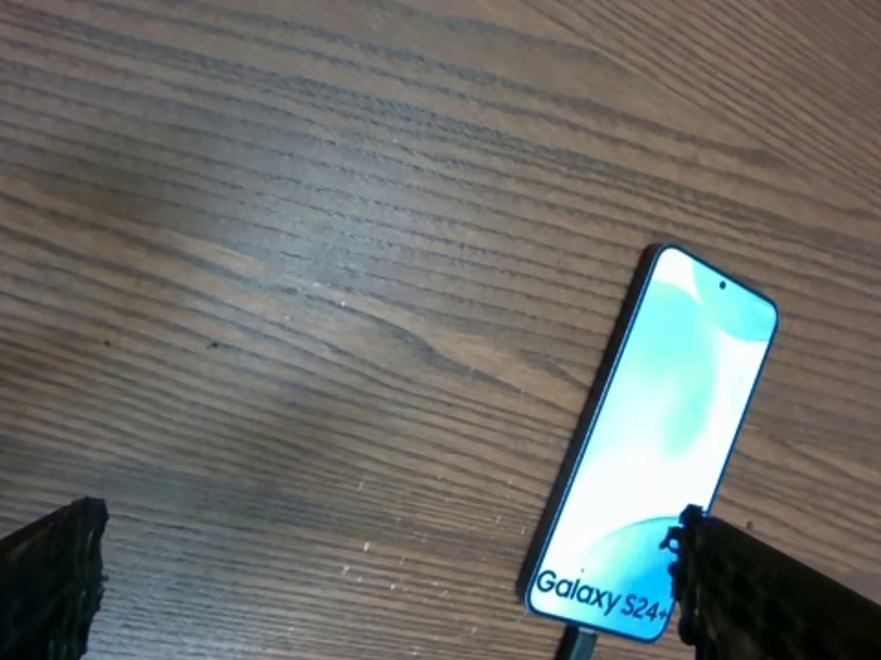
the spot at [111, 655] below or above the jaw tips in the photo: Below.
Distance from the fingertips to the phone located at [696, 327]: 8in.
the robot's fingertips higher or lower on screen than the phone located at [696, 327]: Lower.
